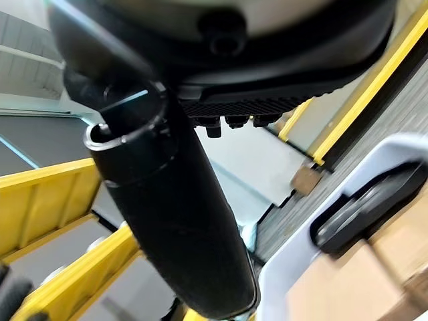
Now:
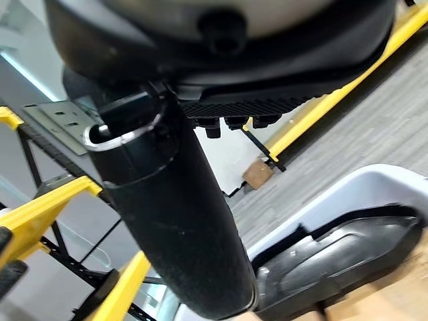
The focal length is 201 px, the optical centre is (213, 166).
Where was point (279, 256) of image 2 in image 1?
[332, 218]
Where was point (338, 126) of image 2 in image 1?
[379, 120]
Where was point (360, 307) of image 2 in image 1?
[390, 227]
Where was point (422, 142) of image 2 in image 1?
out of view
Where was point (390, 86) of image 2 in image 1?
[424, 74]
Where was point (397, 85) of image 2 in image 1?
out of view
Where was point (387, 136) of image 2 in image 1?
out of view
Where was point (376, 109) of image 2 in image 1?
[414, 97]
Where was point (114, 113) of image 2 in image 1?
on the gripper
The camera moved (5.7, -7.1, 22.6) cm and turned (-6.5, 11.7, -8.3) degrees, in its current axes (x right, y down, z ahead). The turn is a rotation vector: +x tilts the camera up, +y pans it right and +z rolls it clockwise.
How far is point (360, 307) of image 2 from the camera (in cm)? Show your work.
In image 1: (390, 227)
Lens distortion: small
Without the rotation = (390, 227) rotated by (6.5, -11.7, 8.3) degrees = (317, 215)
Shift in y = 215 - 307 = -92 px
Pixels from centre = 215 - 166 = 49 px
Depth = (focal length * move down - pixels from centre * move ahead) / shift = (201 * (-7.1) - 49 * 22.6) / (-92) = (-1427.1 - 1107.4) / (-92) = -2534.5 / (-92) = 27.5 cm
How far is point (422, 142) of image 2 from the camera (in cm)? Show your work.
In image 1: out of view, so can't triangulate
Estimated depth: about 85.9 cm
